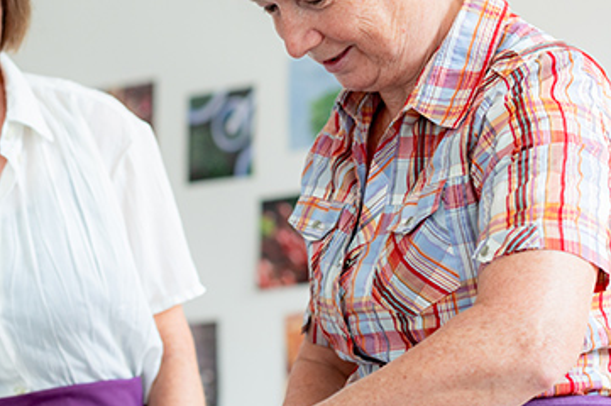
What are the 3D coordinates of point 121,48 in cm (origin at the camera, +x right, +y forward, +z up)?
(-51, 449, 43)

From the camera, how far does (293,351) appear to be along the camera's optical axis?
158 inches

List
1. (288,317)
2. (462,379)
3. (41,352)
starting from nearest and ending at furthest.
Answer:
(462,379), (41,352), (288,317)

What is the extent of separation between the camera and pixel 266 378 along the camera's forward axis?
4.09 m

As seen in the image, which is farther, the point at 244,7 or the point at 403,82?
the point at 244,7

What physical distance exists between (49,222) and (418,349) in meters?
0.87

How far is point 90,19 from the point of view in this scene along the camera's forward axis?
4.57m

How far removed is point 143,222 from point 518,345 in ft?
3.13

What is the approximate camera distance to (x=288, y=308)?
13.4 feet

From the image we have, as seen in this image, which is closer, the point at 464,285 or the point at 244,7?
the point at 464,285

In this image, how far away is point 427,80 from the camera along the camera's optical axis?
1688 mm

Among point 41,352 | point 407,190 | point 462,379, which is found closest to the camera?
point 462,379

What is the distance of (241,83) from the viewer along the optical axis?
4215 millimetres

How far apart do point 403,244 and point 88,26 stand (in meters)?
3.02

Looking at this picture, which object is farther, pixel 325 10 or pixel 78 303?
pixel 78 303

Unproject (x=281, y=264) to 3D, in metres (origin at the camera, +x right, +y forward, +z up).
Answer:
(-0.06, 4.09, -0.15)

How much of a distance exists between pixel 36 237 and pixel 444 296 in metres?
0.74

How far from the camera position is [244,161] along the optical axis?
420 cm

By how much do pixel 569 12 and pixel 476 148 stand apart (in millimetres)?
2145

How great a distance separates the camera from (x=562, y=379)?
5.18 ft

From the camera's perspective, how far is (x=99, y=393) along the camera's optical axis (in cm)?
216

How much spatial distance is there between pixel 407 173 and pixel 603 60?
2.04m

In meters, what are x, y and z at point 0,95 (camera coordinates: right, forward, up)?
(-0.45, 2.35, 0.16)
